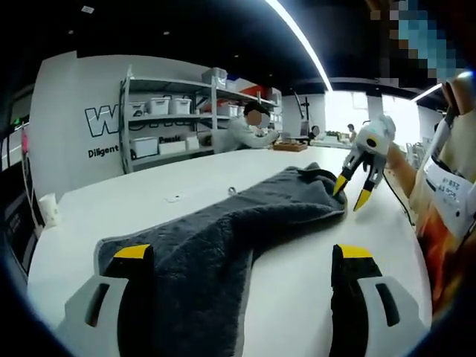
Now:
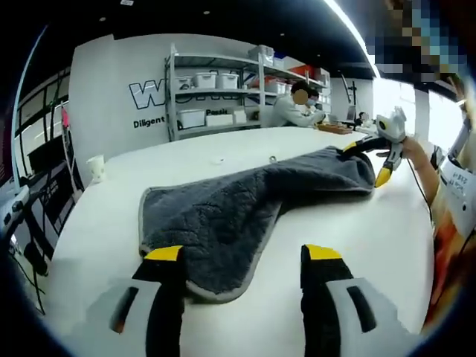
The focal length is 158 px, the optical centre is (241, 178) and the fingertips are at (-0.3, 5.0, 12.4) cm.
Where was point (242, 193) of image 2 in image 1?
[207, 251]
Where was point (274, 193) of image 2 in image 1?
[244, 239]
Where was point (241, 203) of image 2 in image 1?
[208, 262]
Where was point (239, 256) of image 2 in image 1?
[221, 322]
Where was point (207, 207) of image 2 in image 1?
[170, 274]
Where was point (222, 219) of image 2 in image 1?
[190, 286]
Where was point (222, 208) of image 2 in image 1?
[186, 273]
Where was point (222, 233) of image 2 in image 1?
[195, 300]
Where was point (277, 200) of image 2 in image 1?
[249, 248]
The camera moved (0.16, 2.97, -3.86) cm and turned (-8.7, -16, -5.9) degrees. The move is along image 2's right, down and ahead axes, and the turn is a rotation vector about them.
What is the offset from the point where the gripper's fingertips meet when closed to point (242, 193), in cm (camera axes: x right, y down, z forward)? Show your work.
Same point in image 1: (207, 251)
Lens distortion: too large to triangulate
Estimated depth ≈ 20.2 cm
Right of the camera = (x - centre x) · depth / focal length = (242 - 241) · 20.2 / 158 = 0.1 cm
Down from the camera = (y - centre y) · depth / focal length = (193 - 178) · 20.2 / 158 = 1.9 cm
Offset = (right, down, depth) - fingertips = (0.1, 1.9, 20.2) - (-0.3, 5.0, 12.4) = (0.4, -3.1, 7.8) cm
Between the fingers? no
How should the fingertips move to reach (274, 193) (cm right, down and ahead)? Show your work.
Same point in image 1: (244, 239)
Lens distortion: too large to triangulate
Estimated depth ≈ 23.1 cm
Right of the camera = (x - centre x) · depth / focal length = (274 - 241) · 23.1 / 158 = 4.8 cm
Down from the camera = (y - centre y) · depth / focal length = (193 - 178) · 23.1 / 158 = 2.2 cm
Offset = (right, down, depth) - fingertips = (4.8, 2.2, 23.1) - (-0.3, 5.0, 12.4) = (5.1, -2.8, 10.7) cm
Between the fingers? no
